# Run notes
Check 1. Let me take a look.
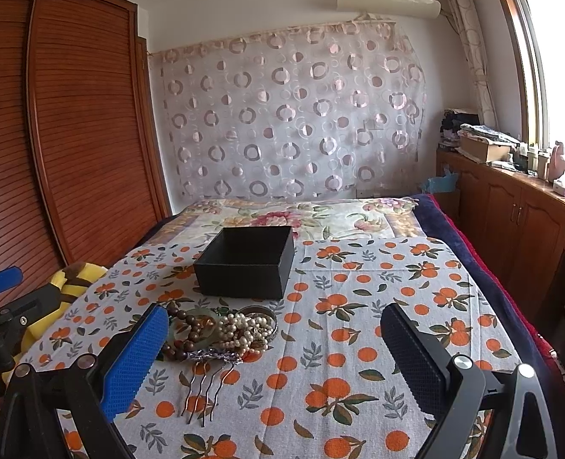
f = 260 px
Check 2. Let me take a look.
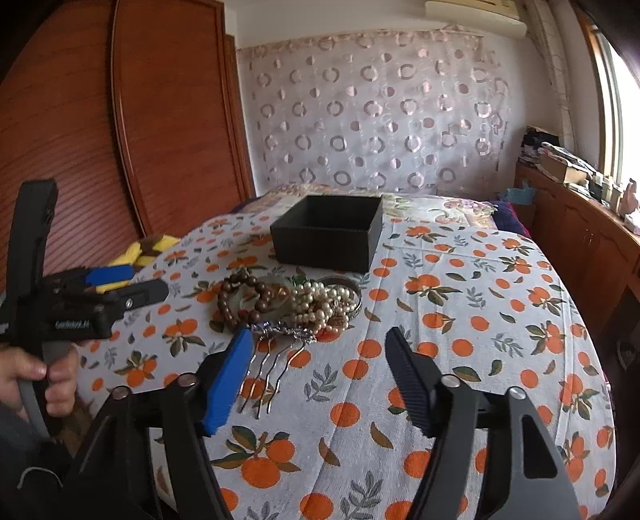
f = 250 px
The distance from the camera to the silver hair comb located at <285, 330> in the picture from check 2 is 216 millimeters.
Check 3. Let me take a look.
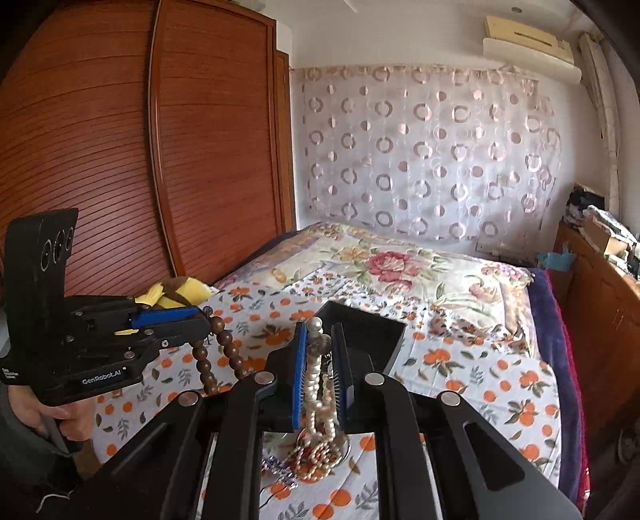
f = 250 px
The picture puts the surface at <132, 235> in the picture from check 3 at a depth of 706 millimeters.
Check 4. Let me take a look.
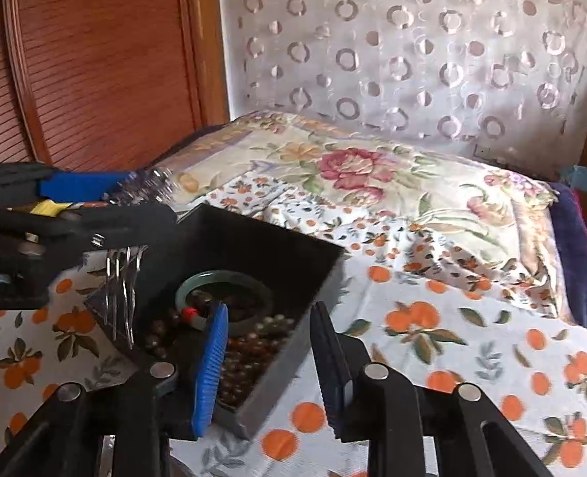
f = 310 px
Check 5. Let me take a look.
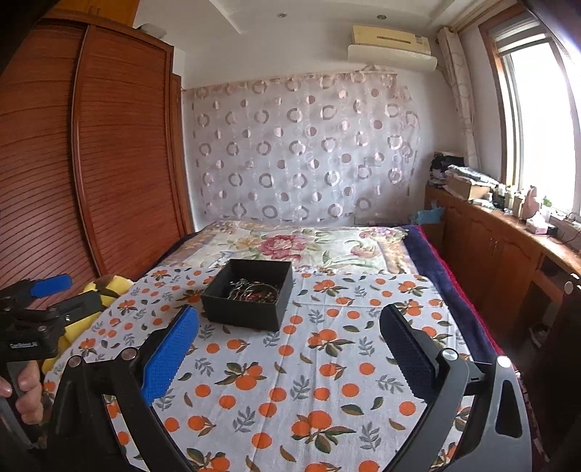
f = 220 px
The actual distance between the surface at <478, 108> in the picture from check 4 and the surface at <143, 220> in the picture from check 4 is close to 1958 millimeters.
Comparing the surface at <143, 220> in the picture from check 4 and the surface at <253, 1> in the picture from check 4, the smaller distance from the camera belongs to the surface at <143, 220> in the picture from check 4.
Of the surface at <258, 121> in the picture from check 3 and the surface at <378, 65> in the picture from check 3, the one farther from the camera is the surface at <378, 65> in the picture from check 3.
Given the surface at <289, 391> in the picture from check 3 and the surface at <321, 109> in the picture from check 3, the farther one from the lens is the surface at <321, 109> in the picture from check 3.
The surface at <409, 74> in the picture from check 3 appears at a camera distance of 1397 millimeters.
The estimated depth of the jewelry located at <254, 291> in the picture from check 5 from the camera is 384 millimeters.
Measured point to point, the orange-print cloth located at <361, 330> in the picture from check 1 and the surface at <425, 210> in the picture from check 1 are 1165 millimeters apart.
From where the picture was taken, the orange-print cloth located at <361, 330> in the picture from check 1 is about 284 millimeters away.
